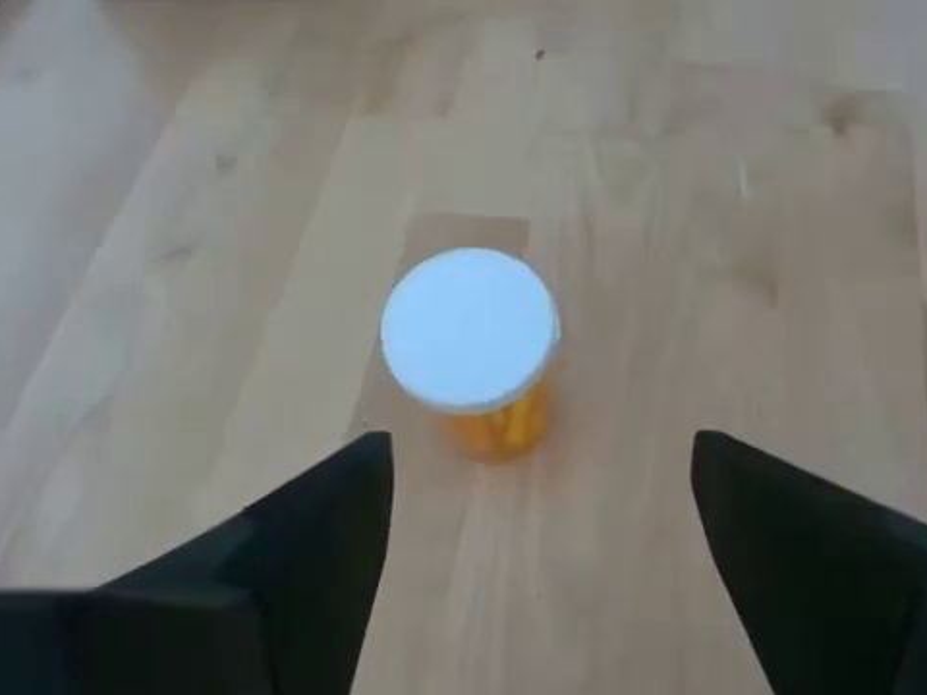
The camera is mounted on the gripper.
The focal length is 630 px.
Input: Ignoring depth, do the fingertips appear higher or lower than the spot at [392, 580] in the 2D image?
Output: higher
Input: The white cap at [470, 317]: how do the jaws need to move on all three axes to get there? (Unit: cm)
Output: 2 centimetres left, then 1 centimetre up, then 6 centimetres forward
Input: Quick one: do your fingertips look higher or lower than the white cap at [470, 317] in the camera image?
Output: lower
